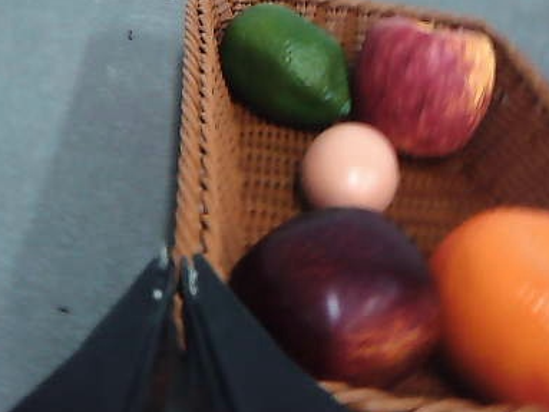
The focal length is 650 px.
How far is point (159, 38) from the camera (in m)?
0.471
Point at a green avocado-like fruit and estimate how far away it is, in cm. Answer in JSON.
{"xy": [284, 66], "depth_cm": 35.0}
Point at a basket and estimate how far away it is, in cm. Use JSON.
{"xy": [532, 155], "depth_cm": 33.1}
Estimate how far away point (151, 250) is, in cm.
29.1
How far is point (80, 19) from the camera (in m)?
0.477
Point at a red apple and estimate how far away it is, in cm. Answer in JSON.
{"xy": [425, 76], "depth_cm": 33.0}
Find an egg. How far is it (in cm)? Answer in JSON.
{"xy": [351, 170], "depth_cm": 28.8}
